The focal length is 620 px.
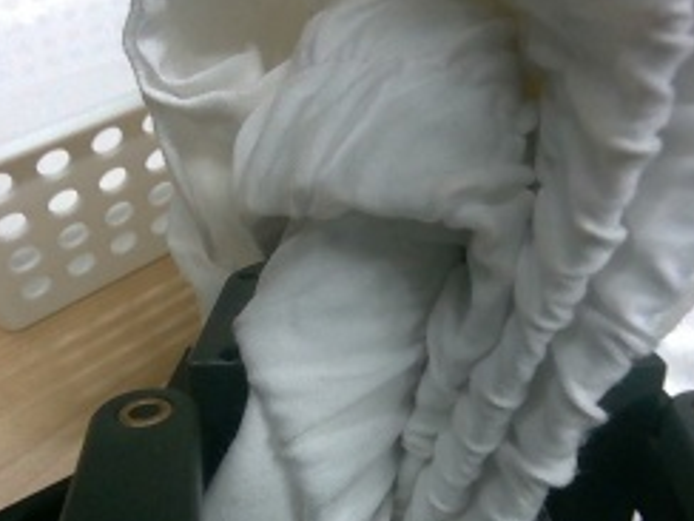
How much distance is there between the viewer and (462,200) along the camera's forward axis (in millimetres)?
68

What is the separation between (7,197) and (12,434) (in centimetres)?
7.5

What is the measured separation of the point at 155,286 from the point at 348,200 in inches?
6.38

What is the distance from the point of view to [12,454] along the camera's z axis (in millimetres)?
178

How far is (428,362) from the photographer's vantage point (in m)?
0.08

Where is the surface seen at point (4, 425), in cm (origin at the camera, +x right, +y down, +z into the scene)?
(-10.3, 5.0, 18.2)

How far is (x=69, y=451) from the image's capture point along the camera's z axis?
18.1cm

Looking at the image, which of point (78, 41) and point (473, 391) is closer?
point (473, 391)

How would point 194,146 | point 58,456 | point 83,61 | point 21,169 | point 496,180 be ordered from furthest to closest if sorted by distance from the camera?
point 83,61 > point 58,456 > point 21,169 > point 194,146 > point 496,180

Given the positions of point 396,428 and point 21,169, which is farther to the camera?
point 21,169

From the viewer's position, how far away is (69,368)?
19.6 centimetres

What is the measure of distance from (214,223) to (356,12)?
0.05 metres

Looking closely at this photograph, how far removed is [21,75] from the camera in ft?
0.88

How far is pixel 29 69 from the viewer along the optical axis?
10.69 inches

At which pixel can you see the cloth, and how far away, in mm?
(408, 377), 79 mm

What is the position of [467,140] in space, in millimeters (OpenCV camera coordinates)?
(13, -13, 69)

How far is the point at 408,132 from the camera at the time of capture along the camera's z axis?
7.1 cm

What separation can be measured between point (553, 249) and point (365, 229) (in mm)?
25
